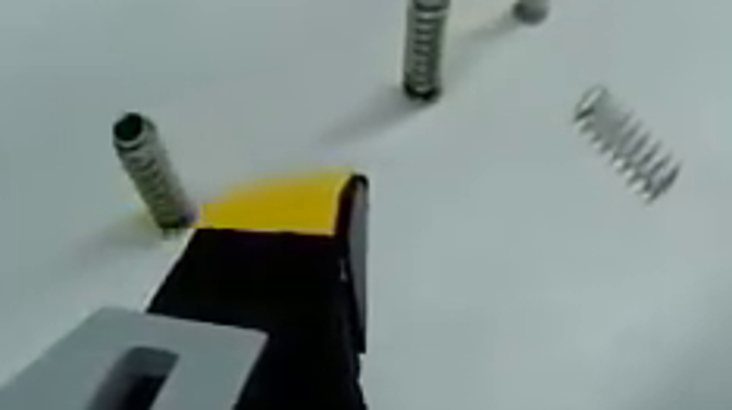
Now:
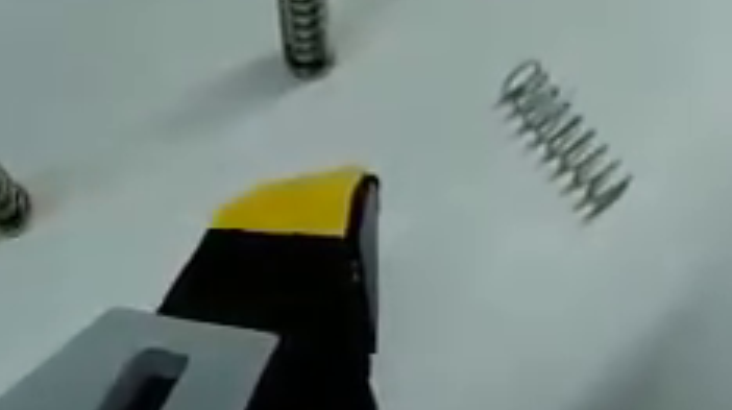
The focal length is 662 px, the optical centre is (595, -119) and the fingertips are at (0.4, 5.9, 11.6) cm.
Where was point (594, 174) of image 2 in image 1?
[652, 167]
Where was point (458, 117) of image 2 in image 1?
[542, 134]
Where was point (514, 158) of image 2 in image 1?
[588, 162]
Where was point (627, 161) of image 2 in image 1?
[677, 153]
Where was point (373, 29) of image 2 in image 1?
[473, 67]
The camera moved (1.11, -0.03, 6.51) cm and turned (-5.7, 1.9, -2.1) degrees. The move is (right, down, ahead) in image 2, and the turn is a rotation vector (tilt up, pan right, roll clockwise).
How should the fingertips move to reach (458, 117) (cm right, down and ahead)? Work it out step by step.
Same point in image 1: (542, 134)
Lens distortion: large, but it has little effect on this depth
With the camera's turn undone = (542, 134) rotated by (5.7, -1.9, 2.1) degrees = (514, 59)
Disparity in y = 59 - 117 = -58 px
Pixels from centre = 59 - (-119) = 178 px
Depth = (focal length * move down - pixels from centre * move ahead) / disparity = (662 * (-0.03) - 178 * 6.51) / (-58) = (-19.86 - 1158.78) / (-58) = -1178.64 / (-58) = 20.3 cm
Right of the camera ~ -4.5 cm
Down from the camera ~ 7.7 cm
From the fingertips = (right, down, depth) - fingertips = (-4.5, 7.7, 20.3) - (0.4, 5.9, 11.6) = (-4.9, 1.8, 8.7) cm
Would closing now pinch that exact spot? no
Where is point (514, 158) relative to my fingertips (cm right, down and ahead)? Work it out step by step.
Same point in image 1: (588, 162)
Lens distortion: large, but it has little effect on this depth
With the camera's turn undone = (588, 162) rotated by (5.7, -1.9, 2.1) degrees = (558, 87)
Disparity in y = 87 - 158 = -71 px
Pixels from centre = 87 - (-119) = 206 px
Depth = (focal length * move down - pixels from centre * move ahead) / disparity = (662 * (-0.03) - 206 * 6.51) / (-71) = (-19.86 - 1341.06) / (-71) = -1360.92 / (-71) = 19.2 cm
Right of the camera ~ -2.5 cm
Down from the camera ~ 8.6 cm
From the fingertips = (right, down, depth) - fingertips = (-2.5, 8.6, 19.2) - (0.4, 5.9, 11.6) = (-2.9, 2.7, 7.6) cm
Would closing now pinch that exact spot? no
